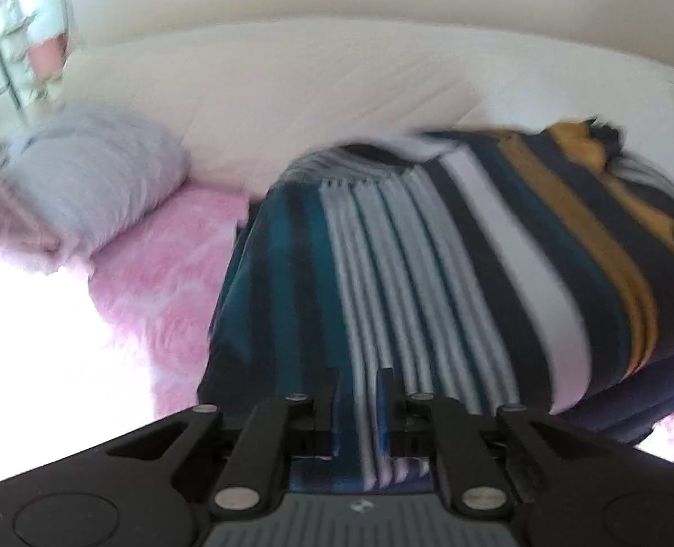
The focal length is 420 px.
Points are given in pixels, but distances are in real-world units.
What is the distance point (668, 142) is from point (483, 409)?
38.8cm

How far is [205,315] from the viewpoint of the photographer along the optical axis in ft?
1.953

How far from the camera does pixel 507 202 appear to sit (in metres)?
0.197

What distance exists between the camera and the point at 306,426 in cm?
9.5

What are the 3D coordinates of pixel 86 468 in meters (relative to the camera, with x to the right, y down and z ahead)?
(-0.049, 0.037, 0.064)

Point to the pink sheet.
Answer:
(161, 277)

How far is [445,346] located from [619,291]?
79 mm

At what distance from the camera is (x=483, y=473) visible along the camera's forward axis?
0.066 m

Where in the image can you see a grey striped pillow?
[99, 181]

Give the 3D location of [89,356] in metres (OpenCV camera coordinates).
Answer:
(-0.409, 0.133, 0.596)

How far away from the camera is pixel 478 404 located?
141 mm

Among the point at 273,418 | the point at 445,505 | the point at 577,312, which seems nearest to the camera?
the point at 445,505

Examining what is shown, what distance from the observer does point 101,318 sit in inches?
25.34

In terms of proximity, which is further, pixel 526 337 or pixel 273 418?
pixel 526 337

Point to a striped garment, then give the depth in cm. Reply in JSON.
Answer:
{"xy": [483, 265], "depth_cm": 17.4}

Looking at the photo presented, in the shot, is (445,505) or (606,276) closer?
(445,505)

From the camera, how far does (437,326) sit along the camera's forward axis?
164 millimetres

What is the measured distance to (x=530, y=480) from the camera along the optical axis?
0.066 meters

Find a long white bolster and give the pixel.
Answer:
(370, 85)

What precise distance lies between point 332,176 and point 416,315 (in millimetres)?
114

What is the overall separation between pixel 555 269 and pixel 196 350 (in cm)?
49.9
